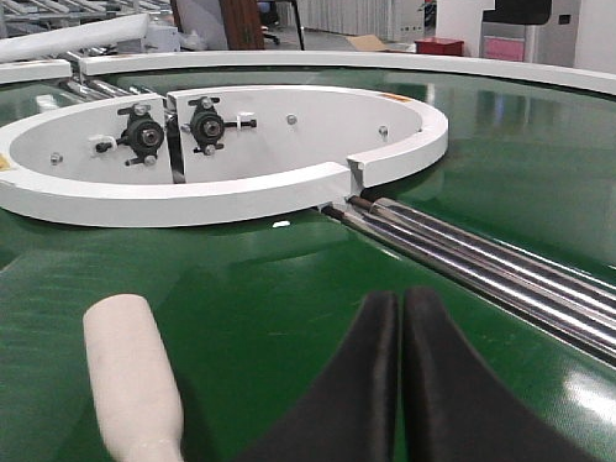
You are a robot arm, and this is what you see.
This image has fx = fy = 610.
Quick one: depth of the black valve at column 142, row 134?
Roughly 1024 millimetres.
